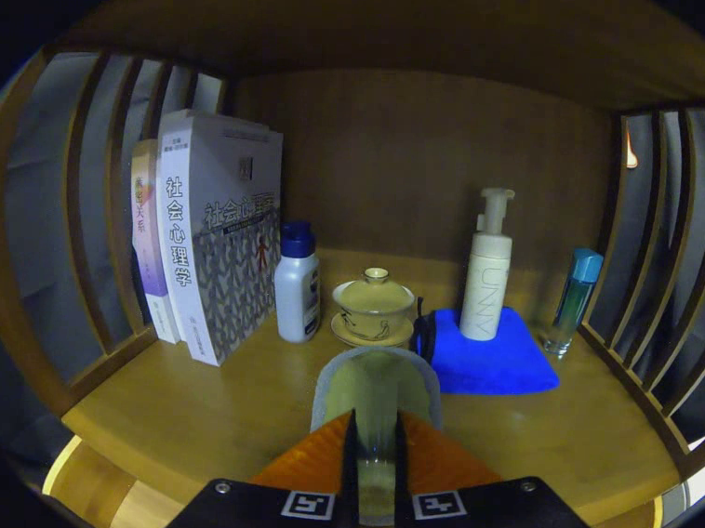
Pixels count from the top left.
Question: If a laser pointer held at the small white bottle at (298, 280) put its dot on the blue-capped bottle at (587, 261), in which direction across the image was it shining, left or right?
Answer: right

Question: If the small white bottle at (298, 280) is to end up where the blue-capped bottle at (587, 261) is now, must it go left or right in the camera view?
Answer: right

